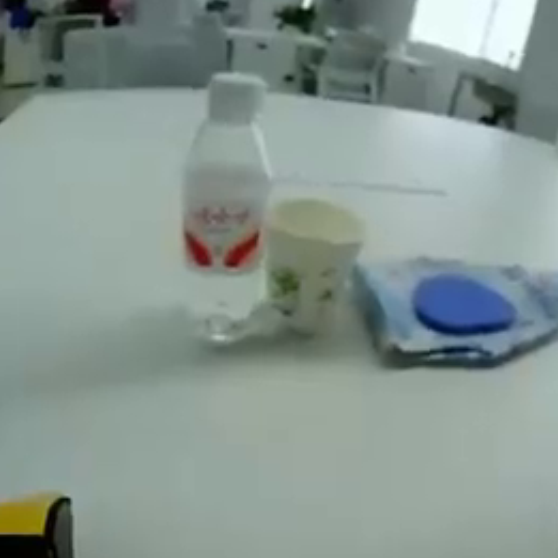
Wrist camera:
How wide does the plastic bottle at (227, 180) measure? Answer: roughly 4.8 cm
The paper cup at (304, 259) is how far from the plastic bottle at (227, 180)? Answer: roughly 7.7 cm
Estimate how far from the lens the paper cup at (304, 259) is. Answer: roughly 29.6 cm
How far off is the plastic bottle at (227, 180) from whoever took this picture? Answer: roughly 24.8 cm
